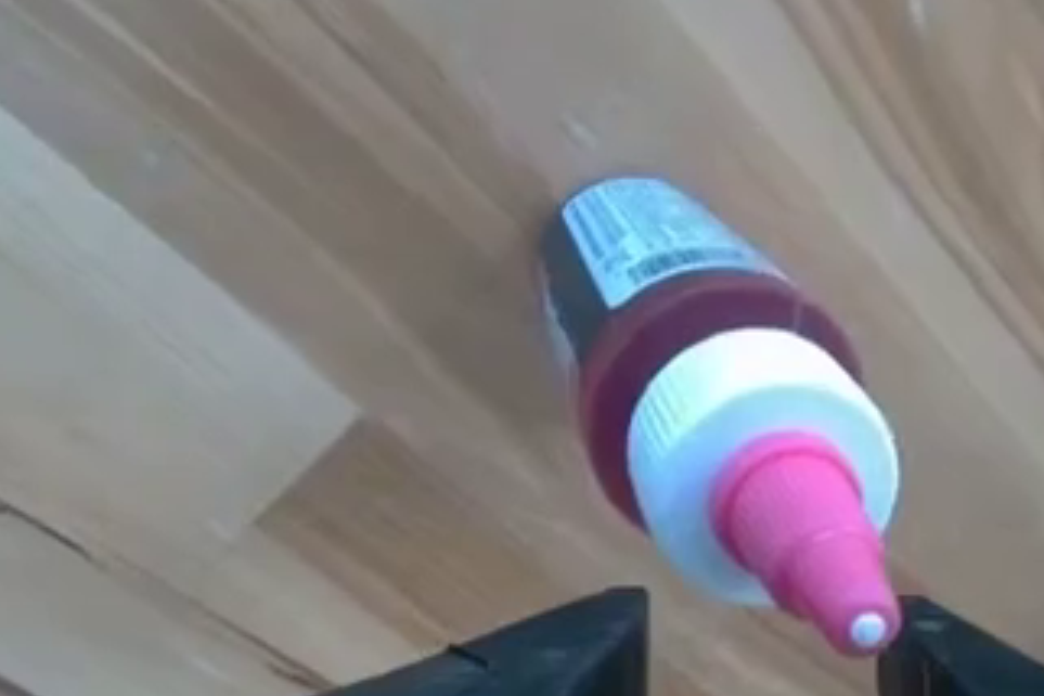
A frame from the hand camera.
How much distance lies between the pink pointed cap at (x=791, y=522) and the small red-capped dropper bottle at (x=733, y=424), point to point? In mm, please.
12 mm
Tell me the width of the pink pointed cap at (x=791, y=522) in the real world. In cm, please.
1.2 cm
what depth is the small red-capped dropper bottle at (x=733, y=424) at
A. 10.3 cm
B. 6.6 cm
A
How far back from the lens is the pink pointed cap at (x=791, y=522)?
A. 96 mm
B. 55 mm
A
